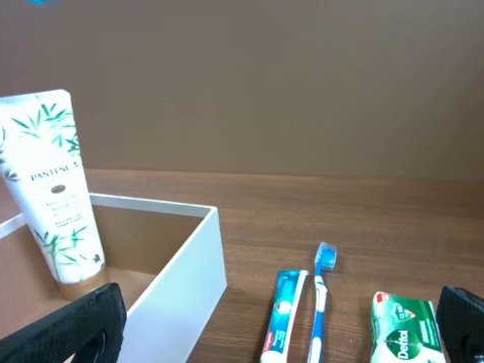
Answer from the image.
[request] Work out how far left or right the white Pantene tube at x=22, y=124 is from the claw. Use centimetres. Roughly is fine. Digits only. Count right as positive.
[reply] -23
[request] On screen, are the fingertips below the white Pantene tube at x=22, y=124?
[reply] yes
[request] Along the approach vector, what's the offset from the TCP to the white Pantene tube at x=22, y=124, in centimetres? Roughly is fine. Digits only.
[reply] 20
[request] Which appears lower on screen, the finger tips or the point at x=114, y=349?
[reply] the point at x=114, y=349
